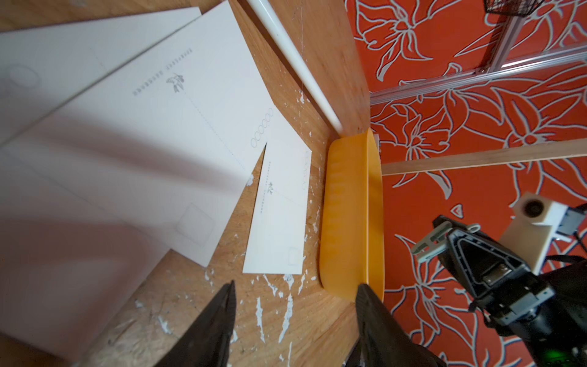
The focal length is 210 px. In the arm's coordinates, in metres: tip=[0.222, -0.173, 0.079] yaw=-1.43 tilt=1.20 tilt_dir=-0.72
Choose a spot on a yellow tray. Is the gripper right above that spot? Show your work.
Yellow tray: at (351, 241)
Where the gripper would land: (203, 276)
Gap right in the picture ≈ 0.172 m
Gap up in the picture ≈ 0.007 m
Picture right, in the arm's axes = (cos(yaw), sin(yaw)) = (cos(-1.43), sin(-1.43)) = (0.140, -0.990)
Picture up, in the arm's axes = (-sin(yaw), cos(yaw)) = (0.990, 0.140)
Move = gap right × picture right + gap up × picture up = 0.172 × (0.140, -0.990) + 0.007 × (0.990, 0.140) = (0.031, -0.169) m
Goal = tip + move = (0.222, -0.173) + (0.031, -0.169) = (0.253, -0.342) m
Length of the move = √(0.031² + (-0.169)²) = 0.172 m
Lined up (within 0.02 m)? 0.172 ≥ 0.02, so no
